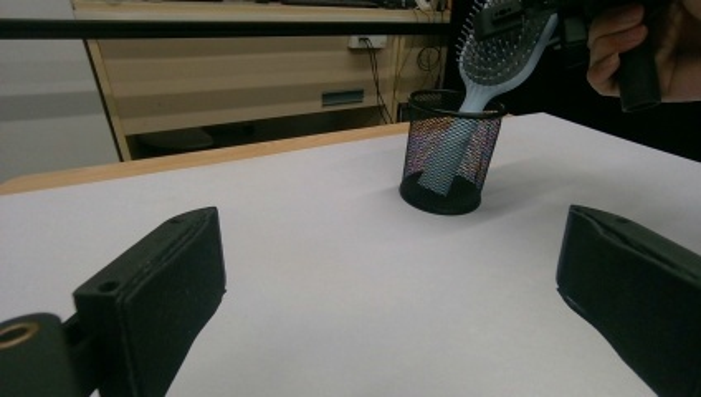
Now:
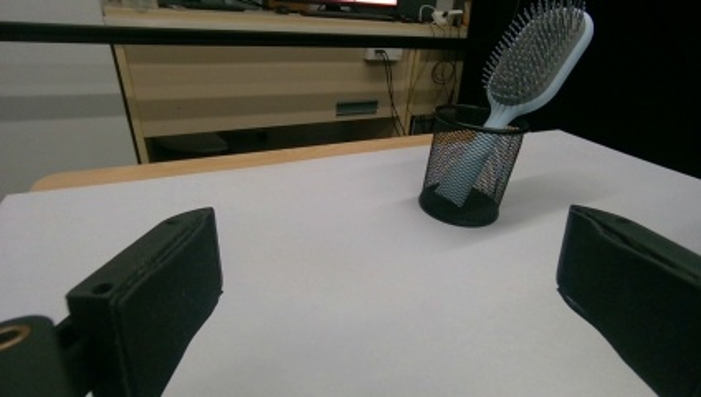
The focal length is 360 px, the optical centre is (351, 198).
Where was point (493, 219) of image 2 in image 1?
[475, 206]
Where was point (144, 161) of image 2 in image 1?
[126, 159]
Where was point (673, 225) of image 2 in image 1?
[656, 205]
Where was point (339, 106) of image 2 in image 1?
[325, 96]
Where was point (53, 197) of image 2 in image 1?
[15, 202]
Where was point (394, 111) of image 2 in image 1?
[380, 99]
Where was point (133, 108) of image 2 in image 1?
[111, 105]
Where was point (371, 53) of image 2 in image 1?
[354, 41]
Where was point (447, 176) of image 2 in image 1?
[427, 163]
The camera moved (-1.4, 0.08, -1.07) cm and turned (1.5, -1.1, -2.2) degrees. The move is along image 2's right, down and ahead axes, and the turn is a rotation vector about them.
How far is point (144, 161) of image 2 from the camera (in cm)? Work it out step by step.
Same point in image 1: (126, 159)
Lens distortion: small
Corrected for the turn = (126, 159) rotated by (-1.5, 1.1, 2.2) degrees = (138, 161)
Disparity in x = 138 - 144 = -6 px, too small to triangulate
Estimated depth ≈ 131.6 cm
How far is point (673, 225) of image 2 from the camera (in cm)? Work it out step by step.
Same point in image 1: (656, 205)
Lens distortion: small
Corrected for the turn = (656, 205) rotated by (-1.5, 1.1, 2.2) degrees = (668, 227)
Disparity in x = 668 - 673 = -5 px, too small to triangulate
Estimated depth ≈ 37.5 cm
